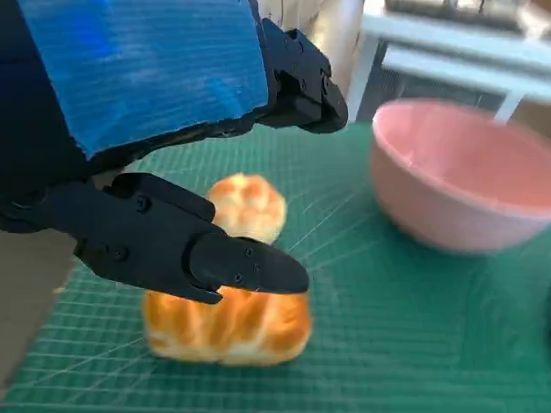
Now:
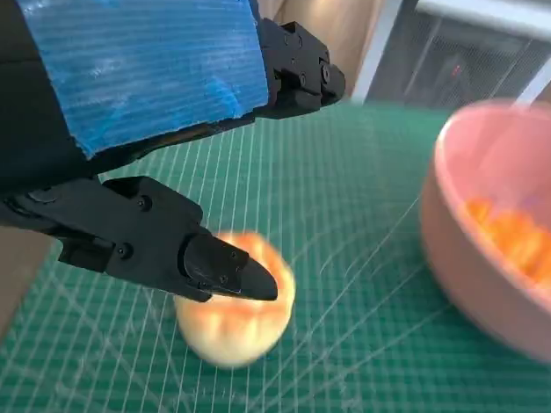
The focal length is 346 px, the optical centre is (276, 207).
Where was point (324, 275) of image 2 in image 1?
[303, 215]
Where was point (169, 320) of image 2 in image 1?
hidden
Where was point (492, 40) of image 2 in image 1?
[446, 94]
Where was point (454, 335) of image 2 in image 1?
[396, 252]
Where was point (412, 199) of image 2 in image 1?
[368, 176]
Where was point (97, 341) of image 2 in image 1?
hidden
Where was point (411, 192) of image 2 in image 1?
[368, 173]
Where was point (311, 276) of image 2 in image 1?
[294, 215]
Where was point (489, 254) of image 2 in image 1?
[399, 164]
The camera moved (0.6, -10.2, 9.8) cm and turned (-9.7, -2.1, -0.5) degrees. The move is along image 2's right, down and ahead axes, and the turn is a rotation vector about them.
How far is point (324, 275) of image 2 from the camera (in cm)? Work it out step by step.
Same point in image 1: (303, 215)
Lens distortion: small
With the camera's turn undone = (303, 215) rotated by (9.7, 2.1, 0.5) degrees = (316, 156)
Parallax in y = 156 - 275 = -119 px
Pixels from centre = 156 - 207 = -51 px
Depth = (focal length * move down - pixels from centre * move ahead) / parallax = (346 * (-10.2) - (-51) * 9.8) / (-119) = (-3529.2 - (-499.8)) / (-119) = -3029.4 / (-119) = 25.5 cm
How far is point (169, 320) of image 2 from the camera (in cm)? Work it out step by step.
Same point in image 1: hidden, so can't triangulate
Estimated depth ≈ 22.1 cm
